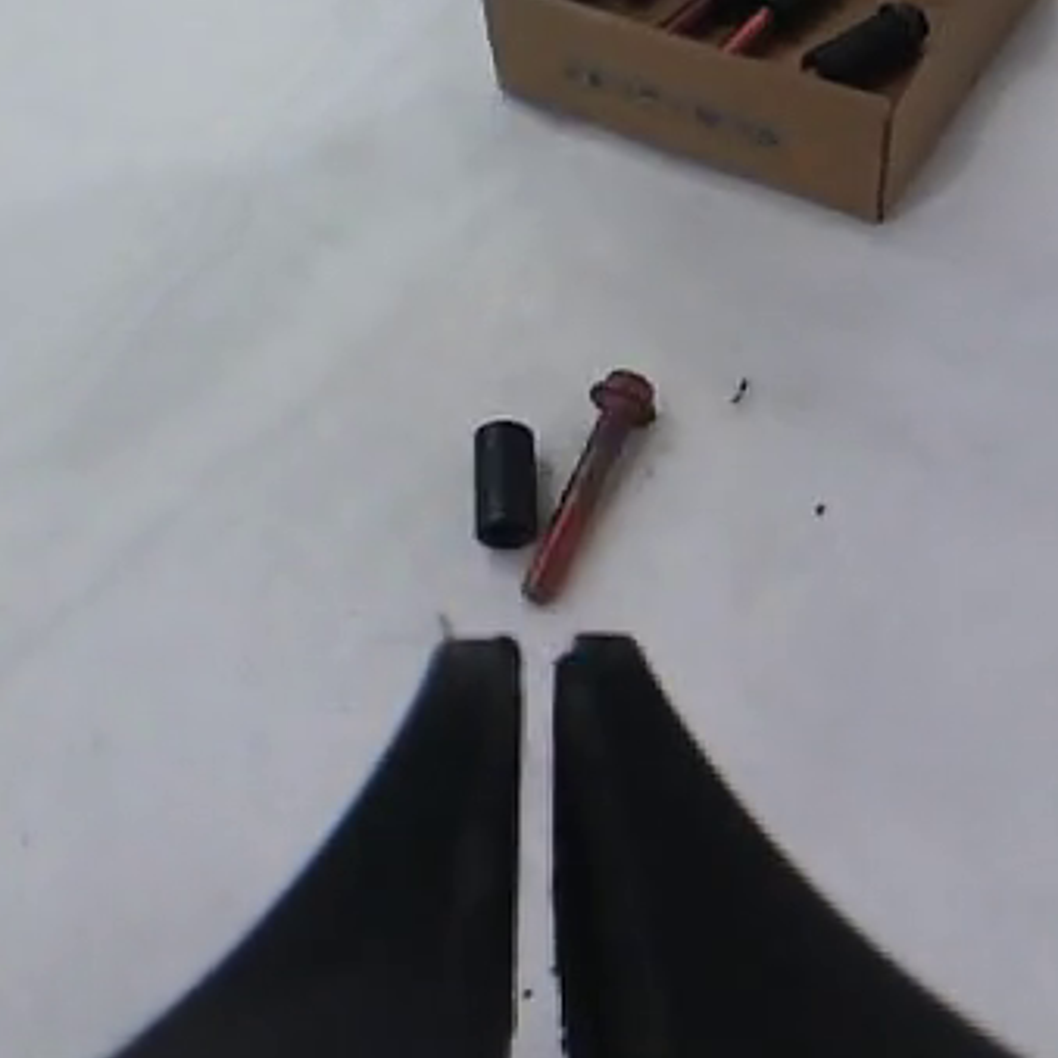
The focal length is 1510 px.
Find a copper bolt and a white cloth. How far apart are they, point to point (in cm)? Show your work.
Copper bolt: at (625, 404), depth ≈ 43.9 cm
White cloth: at (45, 235), depth ≈ 52.3 cm
Gap in the image plane ≈ 20.1 cm
Depth gap = 52.3 - 43.9 = 8.4 cm
Straight-line distance = √(gap in the image plane² + depth gap²) = √(20.1² + 8.4²) = 21.8 cm
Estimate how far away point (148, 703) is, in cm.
40.8
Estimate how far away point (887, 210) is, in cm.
48.5
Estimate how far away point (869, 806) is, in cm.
36.8
